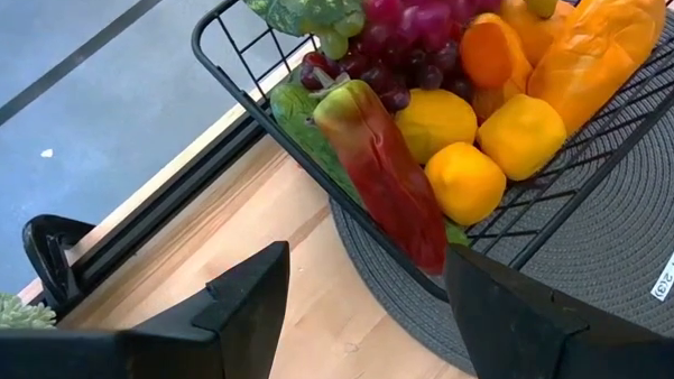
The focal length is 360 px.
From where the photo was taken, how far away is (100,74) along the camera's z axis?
4.778 feet

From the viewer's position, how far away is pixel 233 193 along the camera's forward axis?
1.047 ft

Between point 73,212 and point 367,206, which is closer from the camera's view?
point 367,206

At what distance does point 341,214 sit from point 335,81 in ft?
0.416

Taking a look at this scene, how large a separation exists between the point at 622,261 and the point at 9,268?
1679 millimetres

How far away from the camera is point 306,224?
305 mm

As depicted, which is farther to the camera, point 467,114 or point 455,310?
point 467,114

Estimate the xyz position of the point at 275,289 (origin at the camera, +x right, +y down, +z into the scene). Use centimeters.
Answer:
(-1.5, 2.5, 8.8)

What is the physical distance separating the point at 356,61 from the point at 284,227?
0.480 ft

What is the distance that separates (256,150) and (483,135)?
19.2 cm

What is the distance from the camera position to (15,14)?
1589 millimetres

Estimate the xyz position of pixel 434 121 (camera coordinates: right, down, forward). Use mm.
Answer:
(65, -45, 243)

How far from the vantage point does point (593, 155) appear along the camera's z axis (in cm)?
29.9

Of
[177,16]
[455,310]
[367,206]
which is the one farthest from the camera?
[177,16]

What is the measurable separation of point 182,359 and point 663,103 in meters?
0.234

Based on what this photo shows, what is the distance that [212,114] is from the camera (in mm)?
1342

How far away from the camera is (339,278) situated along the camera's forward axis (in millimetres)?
288

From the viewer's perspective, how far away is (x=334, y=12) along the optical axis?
0.664 feet

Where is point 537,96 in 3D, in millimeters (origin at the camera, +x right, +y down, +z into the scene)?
(137, -63, 245)

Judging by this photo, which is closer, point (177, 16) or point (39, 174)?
point (39, 174)

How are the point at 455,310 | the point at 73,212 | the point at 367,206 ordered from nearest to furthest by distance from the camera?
the point at 455,310
the point at 367,206
the point at 73,212

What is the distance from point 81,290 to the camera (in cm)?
28.9

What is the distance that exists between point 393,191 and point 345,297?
0.122 meters
